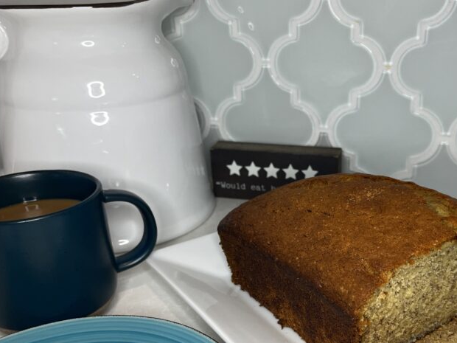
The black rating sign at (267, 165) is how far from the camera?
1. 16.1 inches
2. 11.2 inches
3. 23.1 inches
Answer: 3. 23.1 inches
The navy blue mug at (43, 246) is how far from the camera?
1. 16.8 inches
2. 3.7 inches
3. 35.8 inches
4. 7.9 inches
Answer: 1. 16.8 inches
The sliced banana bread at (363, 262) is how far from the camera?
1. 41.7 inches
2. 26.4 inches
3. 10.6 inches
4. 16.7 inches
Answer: 4. 16.7 inches
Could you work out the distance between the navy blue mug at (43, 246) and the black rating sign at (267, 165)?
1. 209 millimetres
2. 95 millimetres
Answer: 1. 209 millimetres
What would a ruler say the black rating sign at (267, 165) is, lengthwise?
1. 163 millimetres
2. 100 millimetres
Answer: 2. 100 millimetres
